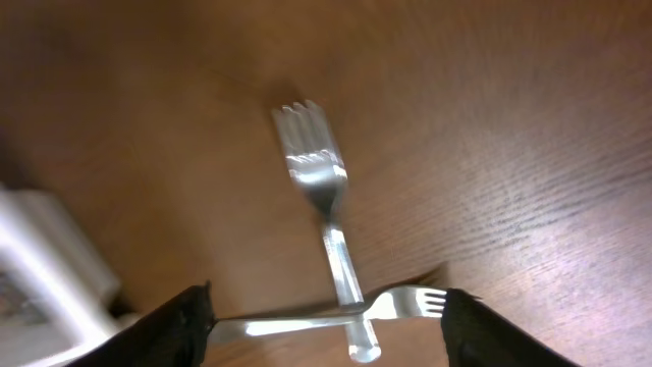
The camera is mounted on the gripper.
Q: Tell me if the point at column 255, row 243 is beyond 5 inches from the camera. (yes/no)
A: yes
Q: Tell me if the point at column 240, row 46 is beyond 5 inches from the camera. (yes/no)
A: yes
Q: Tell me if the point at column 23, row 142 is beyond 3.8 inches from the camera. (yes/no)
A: yes
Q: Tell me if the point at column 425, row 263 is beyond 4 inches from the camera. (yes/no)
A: yes
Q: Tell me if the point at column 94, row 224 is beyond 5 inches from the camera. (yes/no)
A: yes
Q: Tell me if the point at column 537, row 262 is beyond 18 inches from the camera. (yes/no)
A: no
